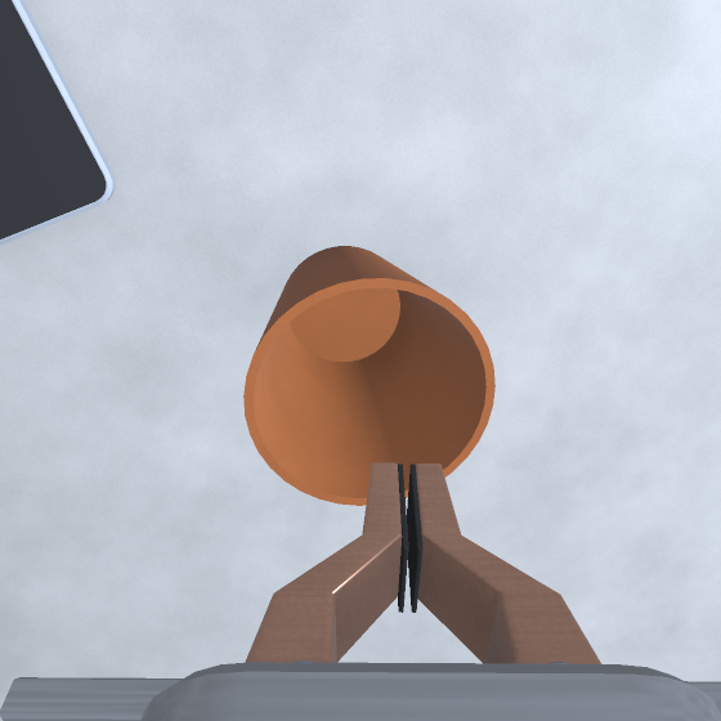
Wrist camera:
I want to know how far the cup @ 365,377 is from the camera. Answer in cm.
about 28.0 cm

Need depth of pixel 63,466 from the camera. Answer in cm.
about 30.1 cm

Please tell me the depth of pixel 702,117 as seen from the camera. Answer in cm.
about 27.2 cm

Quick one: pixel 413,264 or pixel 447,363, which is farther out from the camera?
pixel 413,264

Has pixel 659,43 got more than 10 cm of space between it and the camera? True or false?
true

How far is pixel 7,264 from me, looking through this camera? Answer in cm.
about 26.1 cm

